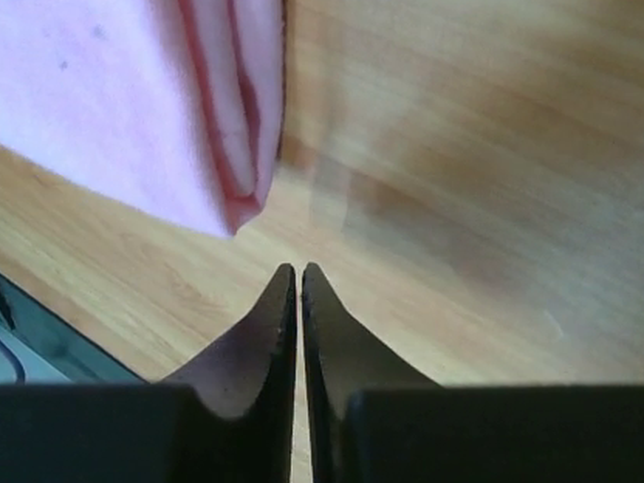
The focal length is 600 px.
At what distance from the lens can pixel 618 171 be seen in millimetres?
100

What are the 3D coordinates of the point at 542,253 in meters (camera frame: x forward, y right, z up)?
(0.122, 0.044, -0.002)

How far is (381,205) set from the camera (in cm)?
14.0

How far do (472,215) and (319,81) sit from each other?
0.043 metres

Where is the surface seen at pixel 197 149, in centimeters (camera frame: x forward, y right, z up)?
(12.0, -2.5, 1.9)

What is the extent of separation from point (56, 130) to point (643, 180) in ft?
0.419

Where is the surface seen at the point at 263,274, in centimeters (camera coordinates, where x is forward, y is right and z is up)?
(19.6, -1.9, -1.1)

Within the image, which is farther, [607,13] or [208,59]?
[208,59]

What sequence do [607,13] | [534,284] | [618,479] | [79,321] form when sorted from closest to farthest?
[618,479] < [607,13] < [534,284] < [79,321]

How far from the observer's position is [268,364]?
0.286 feet

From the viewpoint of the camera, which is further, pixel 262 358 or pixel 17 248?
pixel 17 248

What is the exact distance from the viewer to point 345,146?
133mm

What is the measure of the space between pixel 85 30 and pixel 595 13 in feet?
0.295

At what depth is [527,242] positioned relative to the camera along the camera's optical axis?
0.123m

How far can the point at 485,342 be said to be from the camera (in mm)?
155

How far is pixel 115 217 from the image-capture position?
0.235m

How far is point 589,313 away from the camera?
127mm

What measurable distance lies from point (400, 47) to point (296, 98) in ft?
0.103

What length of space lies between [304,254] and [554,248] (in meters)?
0.075

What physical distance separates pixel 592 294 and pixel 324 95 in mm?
68

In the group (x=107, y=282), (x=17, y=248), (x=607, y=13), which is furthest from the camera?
(x=17, y=248)

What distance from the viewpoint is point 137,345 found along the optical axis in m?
0.343
